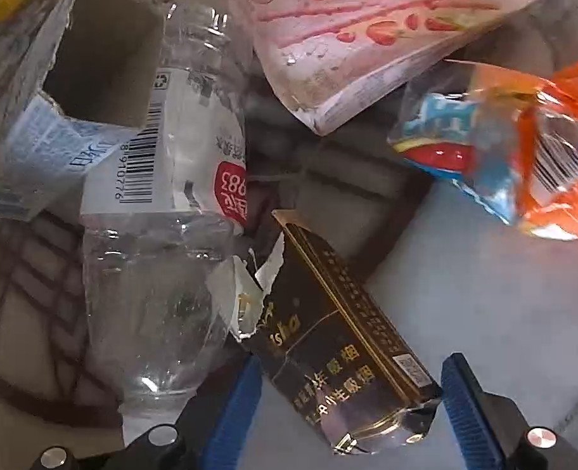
Is it the case that the surface at (267, 280) is closer to the camera than the surface at (322, 402)?
No.
By what amount is the surface at (242, 2) deeper than the dark gold-trimmed cigarette pack near (349, 345)? Answer in a sentence.
Taking the dark gold-trimmed cigarette pack near (349, 345) as the reference, the surface at (242, 2) is farther away by 0.04 m.
Need to know if the surface at (322, 138) is further from the camera than the surface at (191, 185).
Yes.
the depth at the surface at (343, 364)? Answer in a sentence.
From the viewpoint of this photo, the surface at (343, 364) is 0.11 m away.
distance from camera to the surface at (222, 439)? Answer in a sentence.
From where the picture was taken, the surface at (222, 439) is about 0.08 m away.
What's the distance between the surface at (322, 402) and the surface at (322, 138)? Answer in a sentence.
A string stretched from the surface at (322, 402) to the surface at (322, 138) would measure 0.11 m.
